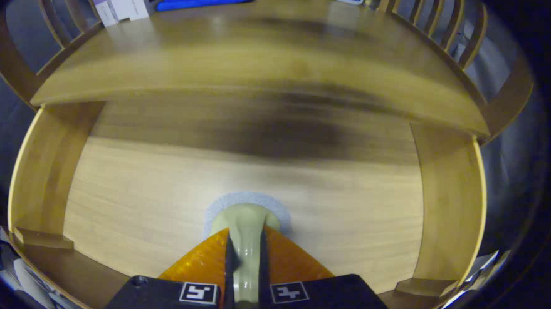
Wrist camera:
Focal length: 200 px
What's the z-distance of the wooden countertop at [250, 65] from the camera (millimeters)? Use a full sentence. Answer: Relative to the camera, the wooden countertop at [250, 65] sits at a depth of 123 millimeters.
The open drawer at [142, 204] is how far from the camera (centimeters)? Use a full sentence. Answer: Measured from the camera, the open drawer at [142, 204] is 17.7 centimeters away.
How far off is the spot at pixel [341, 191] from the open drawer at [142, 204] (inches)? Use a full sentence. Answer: Going straight from the open drawer at [142, 204] to the spot at pixel [341, 191] covers 8.4 inches.
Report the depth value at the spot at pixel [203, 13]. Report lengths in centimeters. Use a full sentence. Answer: Relative to the camera, the spot at pixel [203, 13] sits at a depth of 17.2 centimeters.
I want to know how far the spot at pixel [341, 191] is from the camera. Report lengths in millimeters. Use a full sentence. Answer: The spot at pixel [341, 191] appears at a camera distance of 203 millimeters.
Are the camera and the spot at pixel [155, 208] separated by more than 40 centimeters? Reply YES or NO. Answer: NO.
